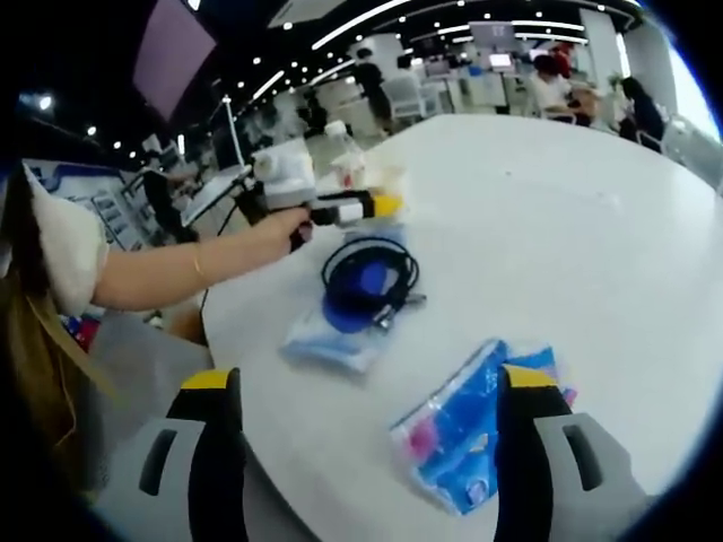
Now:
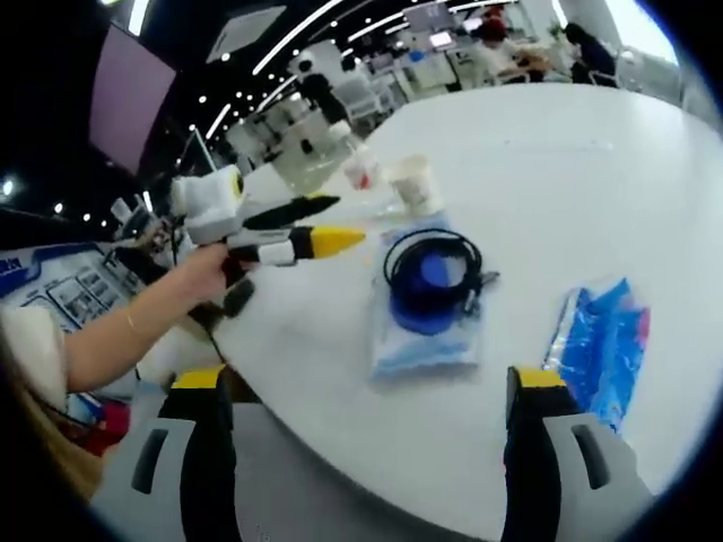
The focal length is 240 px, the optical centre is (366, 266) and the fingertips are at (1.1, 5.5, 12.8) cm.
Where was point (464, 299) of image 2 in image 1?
[379, 311]
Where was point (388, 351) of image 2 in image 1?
[304, 333]
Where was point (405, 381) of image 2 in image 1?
[308, 365]
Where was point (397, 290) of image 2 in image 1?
[332, 284]
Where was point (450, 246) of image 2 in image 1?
[395, 259]
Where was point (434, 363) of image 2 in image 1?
[330, 357]
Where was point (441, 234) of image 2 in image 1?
[391, 245]
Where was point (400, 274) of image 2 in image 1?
[341, 272]
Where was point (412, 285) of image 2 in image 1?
[347, 283]
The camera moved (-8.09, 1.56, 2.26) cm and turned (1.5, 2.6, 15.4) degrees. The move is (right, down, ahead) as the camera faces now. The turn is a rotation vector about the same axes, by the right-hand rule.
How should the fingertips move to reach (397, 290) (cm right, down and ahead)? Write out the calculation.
In image 1: (332, 284)
Lens distortion: small
Corrected for the turn = (332, 284) rotated by (-1.5, -2.6, -15.4) degrees = (328, 300)
Parallax in x = 328 − 397 = -69 px
Pixels from centre = 328 − 366 = -38 px
Depth = (focal length × move right − pixels from centre × move ahead) / parallax = (240 × (-8.09) − (-38) × 2.26) / (-69) = (-1941.6 − (-85.88)) / (-69) = -1855.72 / (-69) = 26.9 cm
Right of the camera = (x − centre x) × depth / focal length = (397 − 366) × 26.9 / 240 = 3.5 cm
Down from the camera = (y − centre y) × depth / focal length = (290 − 266) × 26.9 / 240 = 2.7 cm
From the fingertips = (right, down, depth) − fingertips = (3.5, 2.7, 26.9) − (1.1, 5.5, 12.8) = (2.4, -2.8, 14.1) cm
If I closed now, would that point be between the fingertips? no
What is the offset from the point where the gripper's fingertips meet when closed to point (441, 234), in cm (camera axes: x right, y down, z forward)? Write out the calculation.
In image 1: (391, 245)
Lens distortion: small
Corrected for the turn = (391, 245) rotated by (-1.5, -2.6, -15.4) degrees = (375, 247)
Parallax in x = 375 − 441 = -66 px
Pixels from centre = 375 − 366 = 9 px
Depth = (focal length × move right − pixels from centre × move ahead) / parallax = (240 × (-8.09) − 9 × 2.26) / (-66) = (-1941.6 − 20.34) / (-66) = -1961.94 / (-66) = 29.7 cm
Right of the camera ≈ 9.6 cm
Down from the camera ≈ -4.1 cm
From the fingertips = (right, down, depth) − fingertips = (9.6, -4.1, 29.7) − (1.1, 5.5, 12.8) = (8.5, -9.6, 16.9) cm
If I closed now, would that point be between the fingertips? no
